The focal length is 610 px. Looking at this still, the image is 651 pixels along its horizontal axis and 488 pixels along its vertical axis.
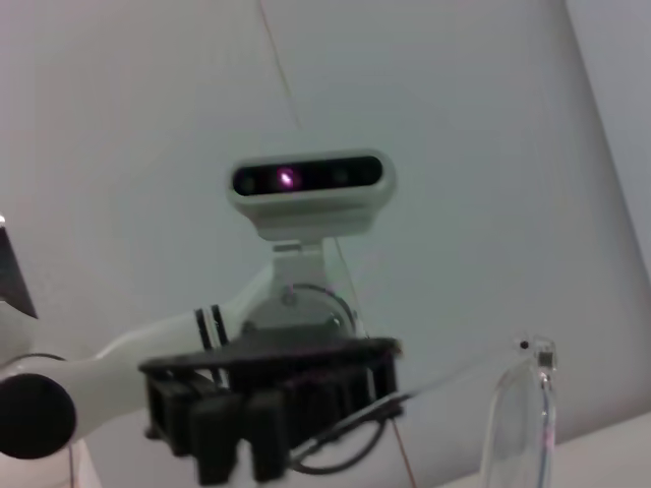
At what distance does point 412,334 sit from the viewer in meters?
0.776

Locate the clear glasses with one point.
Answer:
[520, 417]

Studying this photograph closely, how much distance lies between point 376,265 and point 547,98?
294 mm

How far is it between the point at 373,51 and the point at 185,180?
280mm

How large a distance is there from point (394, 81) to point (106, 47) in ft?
1.152

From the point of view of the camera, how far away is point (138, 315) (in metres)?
0.767

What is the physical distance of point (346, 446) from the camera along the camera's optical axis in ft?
2.571

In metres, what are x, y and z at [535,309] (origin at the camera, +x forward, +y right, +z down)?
(0.778, 0.255, 0.081)

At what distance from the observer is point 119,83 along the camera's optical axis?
2.474ft

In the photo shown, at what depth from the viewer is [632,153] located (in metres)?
0.703

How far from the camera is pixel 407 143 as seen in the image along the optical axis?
76.2 centimetres

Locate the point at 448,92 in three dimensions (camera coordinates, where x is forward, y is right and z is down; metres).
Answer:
(0.760, 0.142, -0.189)

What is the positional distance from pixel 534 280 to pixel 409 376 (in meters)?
0.198

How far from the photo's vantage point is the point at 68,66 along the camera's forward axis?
75.2cm

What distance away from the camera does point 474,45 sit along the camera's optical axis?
75.8 centimetres
